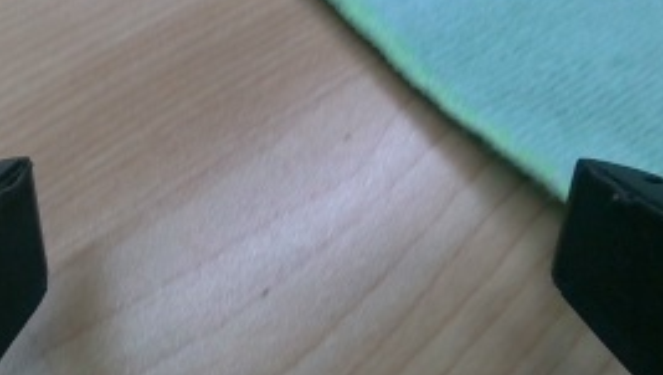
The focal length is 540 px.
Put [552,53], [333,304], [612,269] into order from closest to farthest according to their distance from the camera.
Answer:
[612,269], [333,304], [552,53]

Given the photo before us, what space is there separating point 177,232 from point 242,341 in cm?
2.6

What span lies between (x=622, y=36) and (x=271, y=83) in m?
0.090

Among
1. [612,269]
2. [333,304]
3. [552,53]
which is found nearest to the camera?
[612,269]

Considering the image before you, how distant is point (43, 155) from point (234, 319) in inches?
2.20

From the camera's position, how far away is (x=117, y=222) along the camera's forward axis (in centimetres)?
10.8

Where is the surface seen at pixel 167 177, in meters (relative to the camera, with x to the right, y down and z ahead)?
(-0.036, -0.002, 0.114)

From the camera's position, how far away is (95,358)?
0.097 metres

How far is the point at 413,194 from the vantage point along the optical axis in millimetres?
119

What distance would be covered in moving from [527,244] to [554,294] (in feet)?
0.036

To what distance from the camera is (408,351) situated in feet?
0.346

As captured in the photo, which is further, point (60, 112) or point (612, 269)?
point (60, 112)

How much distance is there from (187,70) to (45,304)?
0.200ft

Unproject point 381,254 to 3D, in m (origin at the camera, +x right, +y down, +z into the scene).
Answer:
(0.010, 0.014, 0.113)

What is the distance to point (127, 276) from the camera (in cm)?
10.4

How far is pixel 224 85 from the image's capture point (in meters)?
0.125

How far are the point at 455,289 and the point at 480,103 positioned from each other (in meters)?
0.046

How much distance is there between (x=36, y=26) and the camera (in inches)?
4.95

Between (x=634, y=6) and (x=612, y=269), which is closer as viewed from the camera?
(x=612, y=269)

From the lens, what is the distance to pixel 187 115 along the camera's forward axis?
121mm

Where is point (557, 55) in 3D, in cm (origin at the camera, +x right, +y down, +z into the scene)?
(5.5, -3.3, 14.0)

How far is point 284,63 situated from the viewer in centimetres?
13.0
